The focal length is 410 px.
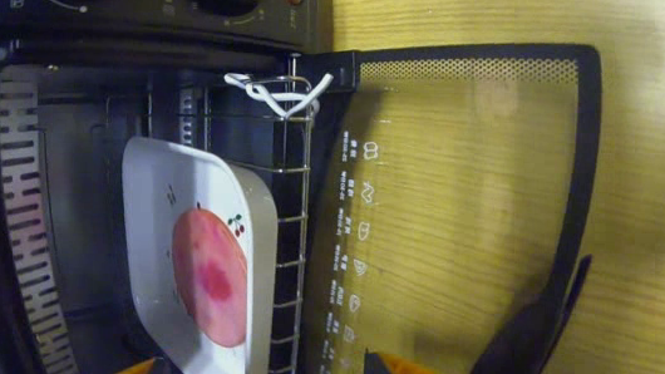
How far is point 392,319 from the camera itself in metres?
0.228

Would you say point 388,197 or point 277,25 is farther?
point 388,197

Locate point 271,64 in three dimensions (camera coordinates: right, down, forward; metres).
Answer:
(-0.027, -0.065, 0.182)

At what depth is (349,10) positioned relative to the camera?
0.707 ft

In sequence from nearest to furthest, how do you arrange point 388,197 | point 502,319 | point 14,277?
point 14,277, point 502,319, point 388,197

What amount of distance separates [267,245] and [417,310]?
104mm

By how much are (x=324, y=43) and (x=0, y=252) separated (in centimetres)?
20.8

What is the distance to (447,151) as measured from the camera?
0.640 feet

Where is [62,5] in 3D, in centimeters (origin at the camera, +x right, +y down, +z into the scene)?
(-8.7, -7.2, 10.3)

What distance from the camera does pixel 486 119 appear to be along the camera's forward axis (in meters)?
0.179

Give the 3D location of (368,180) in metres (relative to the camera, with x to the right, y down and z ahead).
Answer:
(0.020, -0.004, 0.226)

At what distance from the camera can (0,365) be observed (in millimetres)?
108

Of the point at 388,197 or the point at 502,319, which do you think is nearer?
the point at 502,319

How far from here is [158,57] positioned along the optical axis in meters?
0.141

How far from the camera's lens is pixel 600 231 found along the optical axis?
0.150 meters

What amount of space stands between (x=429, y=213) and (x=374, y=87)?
0.265 feet

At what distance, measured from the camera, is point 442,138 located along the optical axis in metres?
0.196

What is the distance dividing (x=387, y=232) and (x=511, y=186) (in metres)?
0.076

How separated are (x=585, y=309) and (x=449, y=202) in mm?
91

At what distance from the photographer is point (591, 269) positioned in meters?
0.153

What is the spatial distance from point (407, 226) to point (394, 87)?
0.273ft

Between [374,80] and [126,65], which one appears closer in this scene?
[126,65]

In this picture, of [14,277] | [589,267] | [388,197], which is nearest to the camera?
[14,277]
